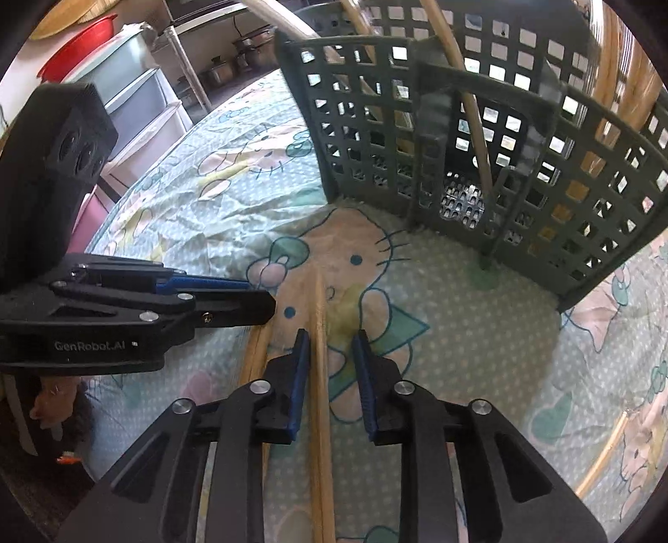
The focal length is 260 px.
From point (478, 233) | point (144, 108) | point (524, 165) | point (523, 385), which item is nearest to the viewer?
point (524, 165)

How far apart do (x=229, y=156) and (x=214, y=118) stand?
0.136 meters

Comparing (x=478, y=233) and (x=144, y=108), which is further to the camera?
(x=144, y=108)

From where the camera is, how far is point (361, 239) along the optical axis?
0.489 feet

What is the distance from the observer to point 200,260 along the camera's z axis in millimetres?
168

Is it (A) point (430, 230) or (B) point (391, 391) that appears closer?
(B) point (391, 391)

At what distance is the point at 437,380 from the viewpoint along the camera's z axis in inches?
4.15

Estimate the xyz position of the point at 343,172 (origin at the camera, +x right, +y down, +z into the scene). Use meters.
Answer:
(0.006, -0.059, 0.147)

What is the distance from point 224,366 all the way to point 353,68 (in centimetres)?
15.8

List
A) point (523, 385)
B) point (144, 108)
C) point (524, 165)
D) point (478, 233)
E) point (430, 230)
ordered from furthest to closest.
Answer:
point (144, 108)
point (430, 230)
point (478, 233)
point (523, 385)
point (524, 165)

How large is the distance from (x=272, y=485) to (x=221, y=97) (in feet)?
3.488

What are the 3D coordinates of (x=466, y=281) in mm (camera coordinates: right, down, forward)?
(70, 5, 125)

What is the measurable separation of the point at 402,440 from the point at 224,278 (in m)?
0.126

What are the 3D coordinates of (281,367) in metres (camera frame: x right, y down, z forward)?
(-0.020, 0.036, 0.090)

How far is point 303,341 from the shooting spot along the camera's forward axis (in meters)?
0.111

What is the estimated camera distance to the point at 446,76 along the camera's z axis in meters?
0.062

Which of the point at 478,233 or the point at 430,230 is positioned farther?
the point at 430,230

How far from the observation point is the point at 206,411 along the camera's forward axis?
0.215ft

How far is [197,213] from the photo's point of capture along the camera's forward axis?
19.4 cm

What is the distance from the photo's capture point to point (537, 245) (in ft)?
0.316

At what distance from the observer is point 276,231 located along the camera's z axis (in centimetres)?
16.5

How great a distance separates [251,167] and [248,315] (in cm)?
14.5
